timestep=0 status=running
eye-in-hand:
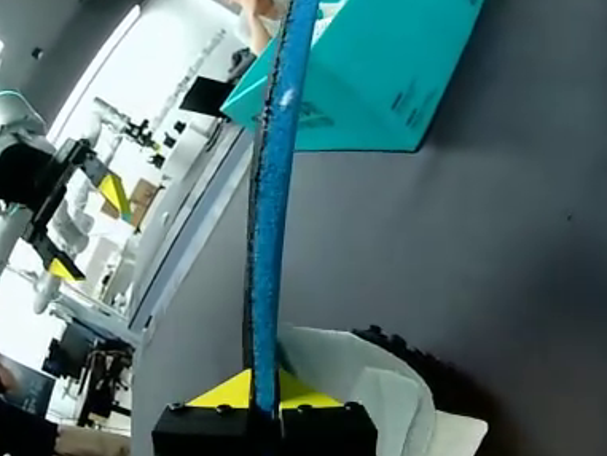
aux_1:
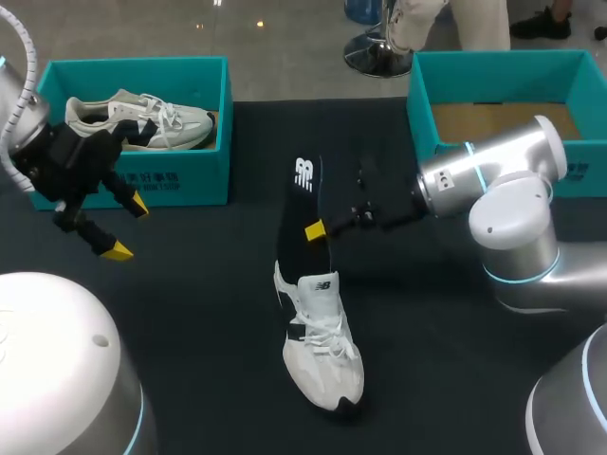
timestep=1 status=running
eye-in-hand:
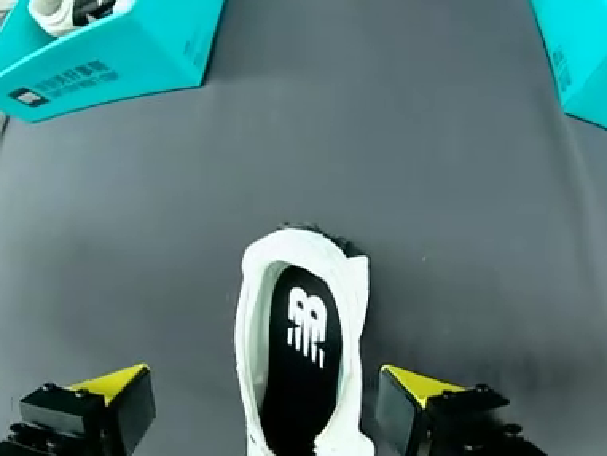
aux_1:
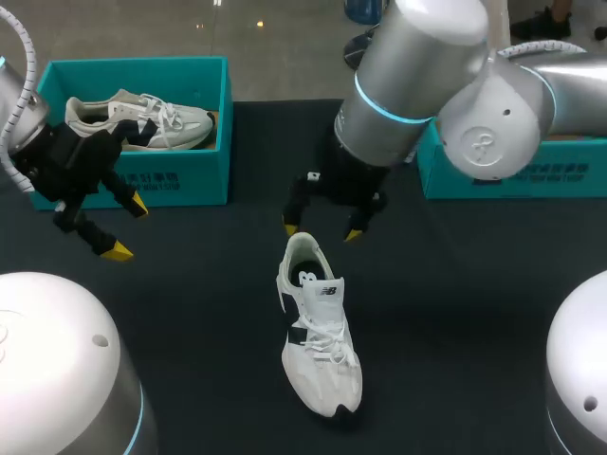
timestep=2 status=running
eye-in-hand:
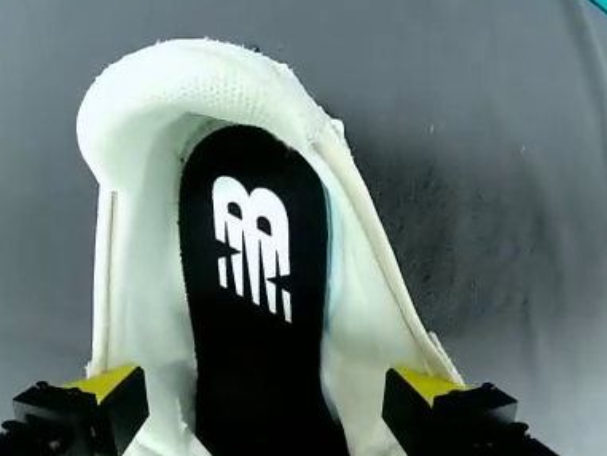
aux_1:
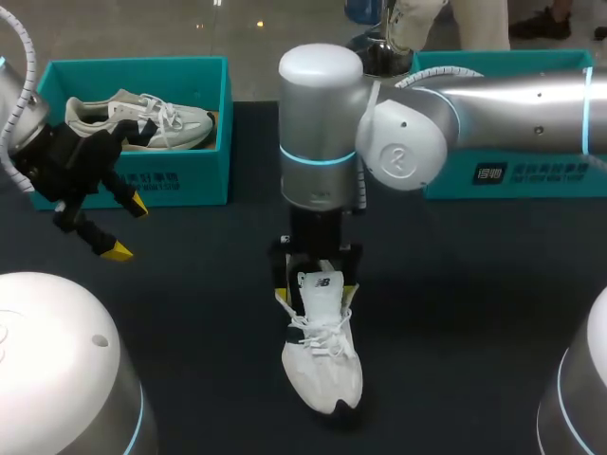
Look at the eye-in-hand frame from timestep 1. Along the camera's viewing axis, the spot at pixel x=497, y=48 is 27.9cm out.
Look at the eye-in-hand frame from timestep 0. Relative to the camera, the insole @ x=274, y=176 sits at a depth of 7.3cm.
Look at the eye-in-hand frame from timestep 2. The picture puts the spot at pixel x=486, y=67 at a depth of 16.1cm.
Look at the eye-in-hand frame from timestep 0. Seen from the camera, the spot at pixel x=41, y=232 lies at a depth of 28.7cm.
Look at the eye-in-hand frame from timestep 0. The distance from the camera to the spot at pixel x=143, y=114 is 400.1cm.
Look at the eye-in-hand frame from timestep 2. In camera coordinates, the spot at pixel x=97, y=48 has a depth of 14.5cm.
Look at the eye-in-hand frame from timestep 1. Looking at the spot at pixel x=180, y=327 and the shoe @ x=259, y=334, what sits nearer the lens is the shoe @ x=259, y=334.
